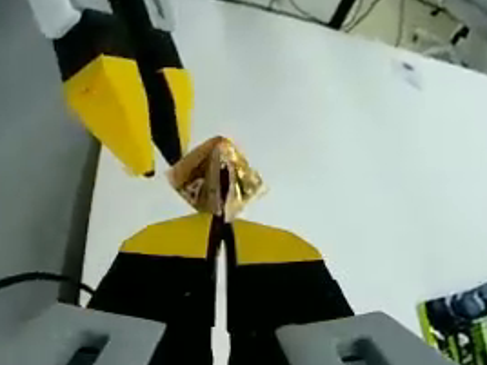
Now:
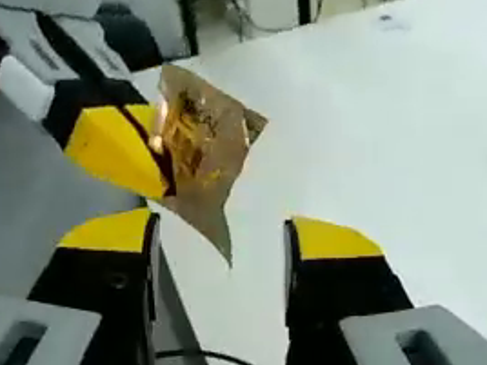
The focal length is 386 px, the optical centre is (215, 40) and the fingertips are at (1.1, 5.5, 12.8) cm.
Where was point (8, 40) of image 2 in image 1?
out of view
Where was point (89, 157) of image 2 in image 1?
[86, 104]
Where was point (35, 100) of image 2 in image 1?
[55, 16]
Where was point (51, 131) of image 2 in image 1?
[58, 52]
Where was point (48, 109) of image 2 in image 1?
[64, 32]
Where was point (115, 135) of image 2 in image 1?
[123, 96]
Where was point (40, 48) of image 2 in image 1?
out of view
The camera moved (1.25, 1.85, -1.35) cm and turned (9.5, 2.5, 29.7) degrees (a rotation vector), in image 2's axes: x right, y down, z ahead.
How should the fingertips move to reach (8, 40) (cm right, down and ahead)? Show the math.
Same point in image 1: out of view, so can't triangulate
Estimated depth ~ 16.9 cm
Right of the camera ~ -10.1 cm
Down from the camera ~ 0.0 cm
From the fingertips = (right, down, depth) - fingertips = (-10.1, 0.0, 16.9) - (1.1, 5.5, 12.8) = (-11.2, -5.5, 4.1) cm
Between the fingers? no
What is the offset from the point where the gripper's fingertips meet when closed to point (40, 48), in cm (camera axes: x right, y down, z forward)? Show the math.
Same point in image 1: out of view, so can't triangulate
Estimated depth ~ 18.0 cm
Right of the camera ~ -8.8 cm
Down from the camera ~ 0.4 cm
From the fingertips = (right, down, depth) - fingertips = (-8.8, 0.4, 18.0) - (1.1, 5.5, 12.8) = (-9.9, -5.1, 5.2) cm
Between the fingers? no
